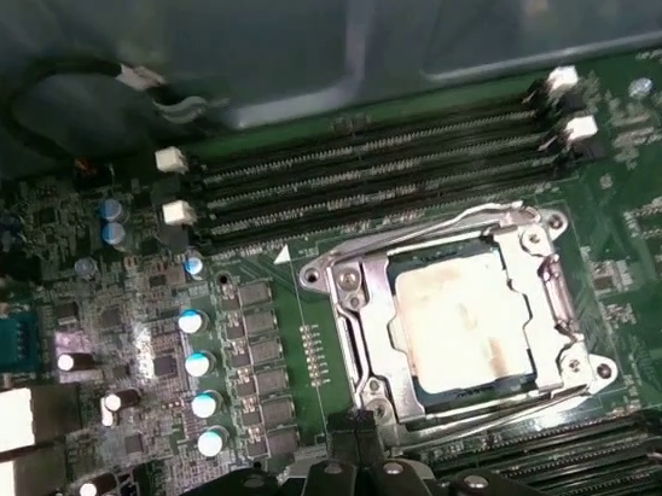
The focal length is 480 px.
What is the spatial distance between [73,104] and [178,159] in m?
0.037

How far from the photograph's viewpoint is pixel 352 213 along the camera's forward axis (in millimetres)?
181

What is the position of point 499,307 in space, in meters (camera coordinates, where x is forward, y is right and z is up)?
(0.168, 0.059, -0.021)

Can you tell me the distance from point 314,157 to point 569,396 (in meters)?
0.126

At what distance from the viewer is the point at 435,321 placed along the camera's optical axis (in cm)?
16.7

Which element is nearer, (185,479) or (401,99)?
(185,479)

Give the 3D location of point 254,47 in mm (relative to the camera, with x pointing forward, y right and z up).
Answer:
(149, -24, 63)

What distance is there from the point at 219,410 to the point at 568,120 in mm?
163

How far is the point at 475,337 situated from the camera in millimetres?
166

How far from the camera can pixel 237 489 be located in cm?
10.1

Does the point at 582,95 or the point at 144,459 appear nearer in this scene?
the point at 144,459

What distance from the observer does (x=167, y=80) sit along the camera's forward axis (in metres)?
0.156

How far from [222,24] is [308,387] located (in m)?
0.120

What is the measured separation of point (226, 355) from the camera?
0.561ft

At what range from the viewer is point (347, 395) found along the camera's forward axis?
16.8cm

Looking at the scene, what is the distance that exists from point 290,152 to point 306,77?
0.029 metres

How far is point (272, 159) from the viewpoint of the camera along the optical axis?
7.27 inches

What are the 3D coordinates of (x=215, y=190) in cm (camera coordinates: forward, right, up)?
(18.0, -4.4, 2.2)

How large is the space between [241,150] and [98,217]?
60 millimetres

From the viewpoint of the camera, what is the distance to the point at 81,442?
0.538 ft

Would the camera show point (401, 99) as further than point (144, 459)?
Yes
